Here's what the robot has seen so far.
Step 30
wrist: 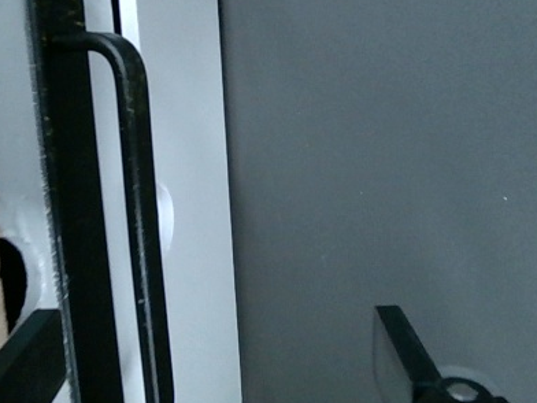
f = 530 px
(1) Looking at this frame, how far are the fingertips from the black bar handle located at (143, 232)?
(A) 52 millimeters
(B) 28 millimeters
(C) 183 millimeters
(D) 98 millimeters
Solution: (A) 52 millimeters
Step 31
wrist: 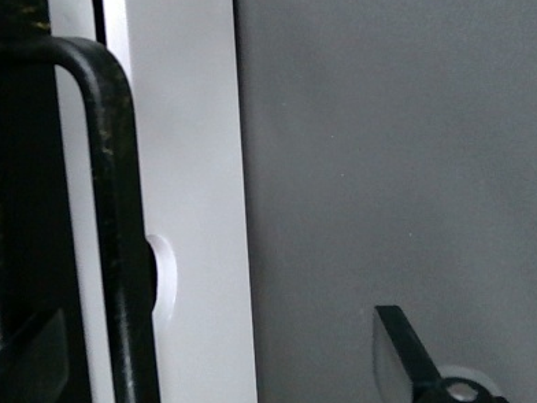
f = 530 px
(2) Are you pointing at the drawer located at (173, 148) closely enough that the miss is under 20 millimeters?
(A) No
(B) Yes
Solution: (A) No
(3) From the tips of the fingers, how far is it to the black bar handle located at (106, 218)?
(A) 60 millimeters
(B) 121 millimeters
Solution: (A) 60 millimeters
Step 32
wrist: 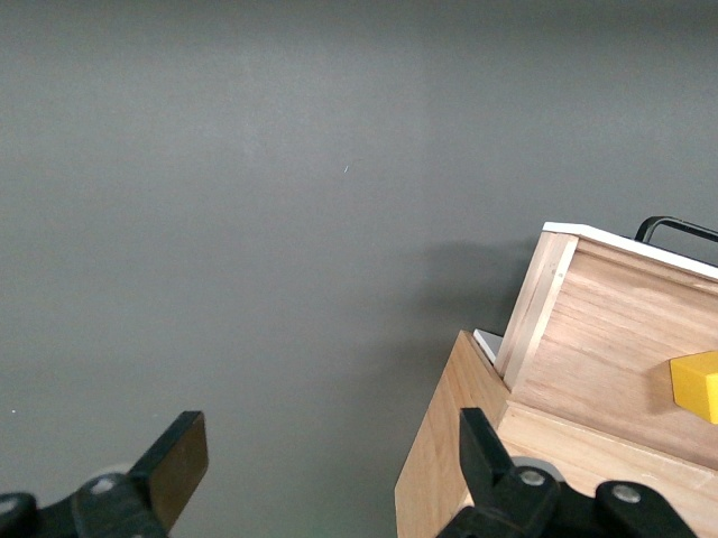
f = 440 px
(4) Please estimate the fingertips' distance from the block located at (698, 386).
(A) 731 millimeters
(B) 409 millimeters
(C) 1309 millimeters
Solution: (B) 409 millimeters
